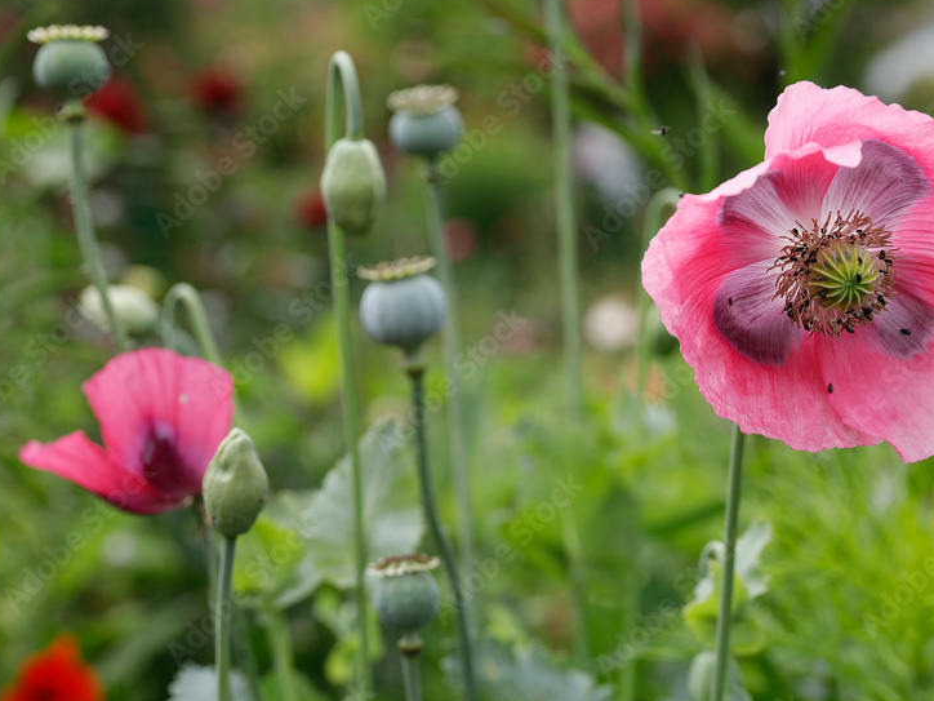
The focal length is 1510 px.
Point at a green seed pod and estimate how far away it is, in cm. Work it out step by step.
Pixel: (235, 486)
Endpoints: (230, 535), (239, 429)
Size in pixels = sqrt((239 - 230)^2 + (535 - 429)^2) = 106 px
Real size: about 2.5 cm
Depth = focal length * real size / size in pixels = 1510 * 2.5 / 106 = 35.6 cm
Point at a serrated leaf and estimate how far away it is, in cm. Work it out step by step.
Pixel: (377, 502)
Endpoints: (325, 580), (405, 434)
Size in pixels = sqrt((405 - 325)^2 + (580 - 434)^2) = 166 px
Real size: about 5.0 cm
Depth = focal length * real size / size in pixels = 1510 * 5.0 / 166 = 45.5 cm
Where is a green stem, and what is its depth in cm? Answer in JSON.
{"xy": [563, 190], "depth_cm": 56.1}
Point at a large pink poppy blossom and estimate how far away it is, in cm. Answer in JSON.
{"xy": [855, 279], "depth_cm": 36.2}
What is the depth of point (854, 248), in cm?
36.9
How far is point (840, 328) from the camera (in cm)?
38.0
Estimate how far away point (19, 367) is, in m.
0.73
